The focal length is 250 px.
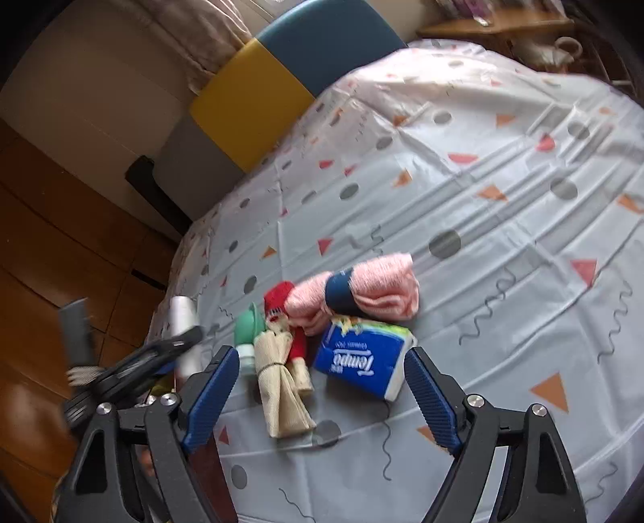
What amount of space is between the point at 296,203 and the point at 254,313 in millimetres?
224

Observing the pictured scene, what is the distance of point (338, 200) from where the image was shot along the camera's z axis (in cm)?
32.6

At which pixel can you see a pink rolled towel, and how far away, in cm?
[362,290], 19.0 cm

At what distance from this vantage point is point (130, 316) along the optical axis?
3.241ft

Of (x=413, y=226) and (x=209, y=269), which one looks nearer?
(x=413, y=226)

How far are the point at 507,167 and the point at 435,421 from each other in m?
0.245

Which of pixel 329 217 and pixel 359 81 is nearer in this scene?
pixel 329 217

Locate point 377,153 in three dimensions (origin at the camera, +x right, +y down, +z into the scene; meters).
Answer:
(0.083, -0.185, 0.318)

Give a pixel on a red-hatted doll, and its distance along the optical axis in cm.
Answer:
(282, 318), 25.0 cm

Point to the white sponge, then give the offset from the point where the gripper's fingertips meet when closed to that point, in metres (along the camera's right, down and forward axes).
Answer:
[183,318], offset (-0.147, 0.004, 0.105)

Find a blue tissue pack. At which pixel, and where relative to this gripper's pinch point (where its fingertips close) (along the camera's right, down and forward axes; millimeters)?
(362, 358), offset (30, 20, 43)

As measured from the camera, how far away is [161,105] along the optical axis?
2.486 feet

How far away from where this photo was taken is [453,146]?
9.12 inches

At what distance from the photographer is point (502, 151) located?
0.185 metres

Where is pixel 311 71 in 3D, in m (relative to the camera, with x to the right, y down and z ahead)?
(-0.028, -0.659, 0.569)

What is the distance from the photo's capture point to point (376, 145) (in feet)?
1.070

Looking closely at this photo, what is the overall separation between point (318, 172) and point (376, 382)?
1.195 ft

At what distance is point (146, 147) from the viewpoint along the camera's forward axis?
0.902 metres

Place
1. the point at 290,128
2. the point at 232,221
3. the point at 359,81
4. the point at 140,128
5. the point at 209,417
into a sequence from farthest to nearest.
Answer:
1. the point at 140,128
2. the point at 290,128
3. the point at 232,221
4. the point at 359,81
5. the point at 209,417

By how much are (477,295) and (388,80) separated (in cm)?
40.0

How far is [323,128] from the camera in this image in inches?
18.31

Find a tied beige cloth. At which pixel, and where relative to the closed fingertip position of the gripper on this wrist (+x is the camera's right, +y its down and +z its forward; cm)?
(282, 398), offset (-3.5, 6.9, 7.2)
